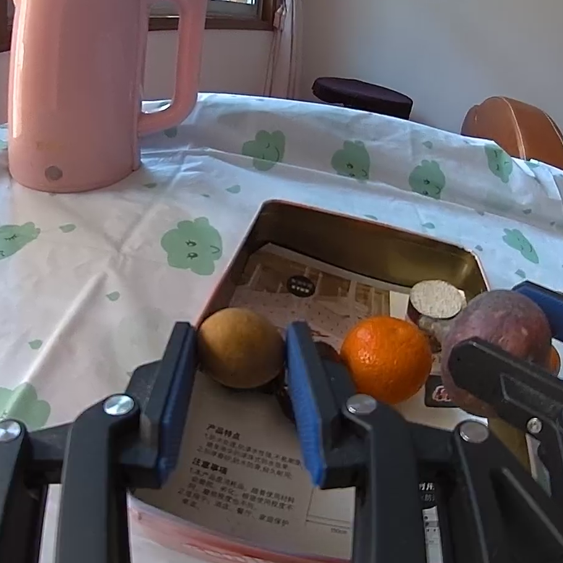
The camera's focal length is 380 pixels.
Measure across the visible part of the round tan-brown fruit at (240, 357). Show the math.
Physical size ≈ 2.6 cm
Edges: (240, 308), (240, 388)
Size in pixels = 388 - 308 = 80 px
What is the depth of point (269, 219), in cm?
24.9
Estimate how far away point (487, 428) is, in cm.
6.3
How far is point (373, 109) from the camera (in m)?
1.889
